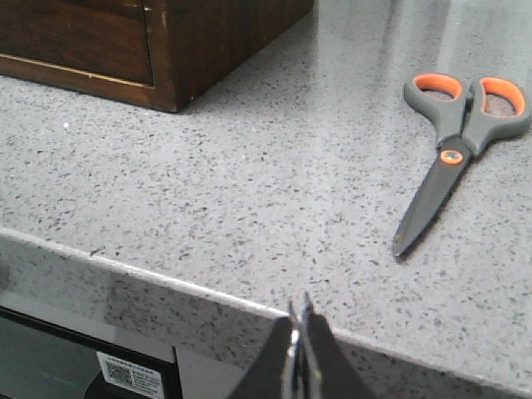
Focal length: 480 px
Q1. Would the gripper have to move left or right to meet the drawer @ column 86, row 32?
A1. Hmm, left.

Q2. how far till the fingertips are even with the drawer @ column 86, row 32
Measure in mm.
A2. 199 mm more.

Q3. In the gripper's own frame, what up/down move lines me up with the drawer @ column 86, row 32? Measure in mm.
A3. The up/down offset of the drawer @ column 86, row 32 from the tool axis, in the gripper frame, is 73 mm up.

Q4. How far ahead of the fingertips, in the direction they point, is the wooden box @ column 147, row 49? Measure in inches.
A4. Roughly 7.4 in.

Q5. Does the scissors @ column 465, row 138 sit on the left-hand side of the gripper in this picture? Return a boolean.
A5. False

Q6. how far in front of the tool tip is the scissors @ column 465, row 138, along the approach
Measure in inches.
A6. The scissors @ column 465, row 138: 6.8 in.

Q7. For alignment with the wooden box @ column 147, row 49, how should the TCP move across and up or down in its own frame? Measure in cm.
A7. The gripper should go 8.3 cm to the left and 6.4 cm up.

